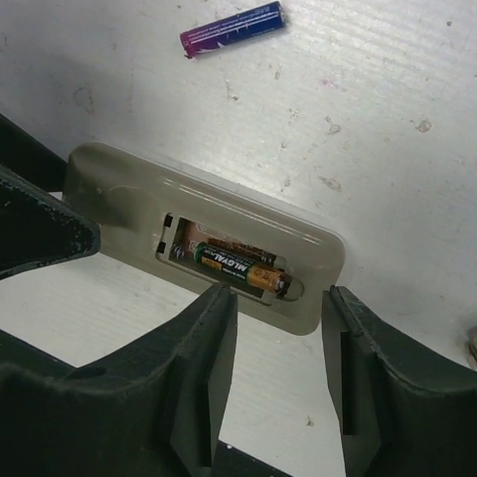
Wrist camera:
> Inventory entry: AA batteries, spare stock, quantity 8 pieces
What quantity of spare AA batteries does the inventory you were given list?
The inventory lists 8 pieces.
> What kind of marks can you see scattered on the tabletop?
Small brownish spots and smudges
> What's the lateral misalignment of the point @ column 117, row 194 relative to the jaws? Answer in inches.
left 2.8
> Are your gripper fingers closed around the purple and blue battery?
No, they aren't.
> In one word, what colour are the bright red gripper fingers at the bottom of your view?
Black
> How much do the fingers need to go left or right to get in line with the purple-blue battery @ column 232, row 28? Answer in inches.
left 0.7
